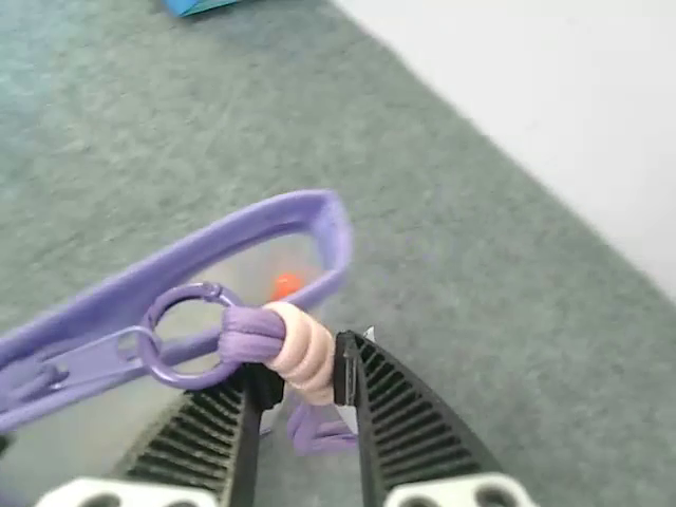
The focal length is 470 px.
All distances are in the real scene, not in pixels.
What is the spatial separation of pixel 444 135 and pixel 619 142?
0.473 feet

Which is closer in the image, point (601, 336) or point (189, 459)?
point (189, 459)

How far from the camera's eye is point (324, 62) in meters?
0.454

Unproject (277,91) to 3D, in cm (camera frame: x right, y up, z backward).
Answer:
(-6.3, 14.5, -42.6)

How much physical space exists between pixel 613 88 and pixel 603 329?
190 mm

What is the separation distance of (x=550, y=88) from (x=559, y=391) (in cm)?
24.3

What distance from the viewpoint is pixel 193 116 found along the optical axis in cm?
39.3

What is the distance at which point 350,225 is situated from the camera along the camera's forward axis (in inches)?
15.02

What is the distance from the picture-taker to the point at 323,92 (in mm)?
437

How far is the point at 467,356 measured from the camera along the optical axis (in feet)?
1.165

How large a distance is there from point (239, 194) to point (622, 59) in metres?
0.300

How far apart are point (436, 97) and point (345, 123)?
104 millimetres

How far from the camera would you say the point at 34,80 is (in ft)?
1.228

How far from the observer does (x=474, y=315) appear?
37.2 cm

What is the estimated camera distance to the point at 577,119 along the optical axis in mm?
394

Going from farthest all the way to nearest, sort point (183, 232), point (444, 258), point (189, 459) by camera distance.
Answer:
1. point (444, 258)
2. point (183, 232)
3. point (189, 459)

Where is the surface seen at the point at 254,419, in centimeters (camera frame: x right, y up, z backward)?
(-1.9, -3.4, -9.8)

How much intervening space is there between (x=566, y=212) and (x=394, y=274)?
0.187 m

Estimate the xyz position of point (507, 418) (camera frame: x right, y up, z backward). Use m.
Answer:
(0.114, -0.118, -0.341)

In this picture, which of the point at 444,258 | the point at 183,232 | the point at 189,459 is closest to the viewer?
the point at 189,459

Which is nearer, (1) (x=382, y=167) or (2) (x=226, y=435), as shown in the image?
(2) (x=226, y=435)

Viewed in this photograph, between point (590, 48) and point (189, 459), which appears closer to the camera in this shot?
point (189, 459)

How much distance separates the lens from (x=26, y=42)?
0.388m
